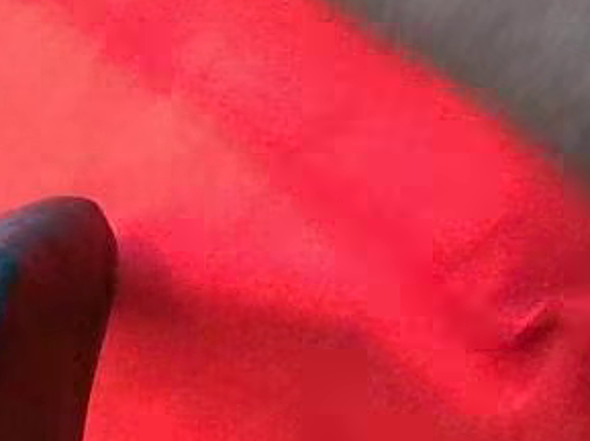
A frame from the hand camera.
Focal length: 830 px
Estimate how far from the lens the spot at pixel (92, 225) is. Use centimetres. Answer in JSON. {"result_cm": 8.8}
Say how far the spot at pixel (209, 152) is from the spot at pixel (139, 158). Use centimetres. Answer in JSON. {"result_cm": 1.1}
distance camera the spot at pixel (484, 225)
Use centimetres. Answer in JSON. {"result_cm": 9.3}
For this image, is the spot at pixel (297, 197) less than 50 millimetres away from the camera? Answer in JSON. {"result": false}
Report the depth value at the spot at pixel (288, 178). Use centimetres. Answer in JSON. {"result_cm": 10.0}
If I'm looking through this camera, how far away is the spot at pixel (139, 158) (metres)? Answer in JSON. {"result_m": 0.110}
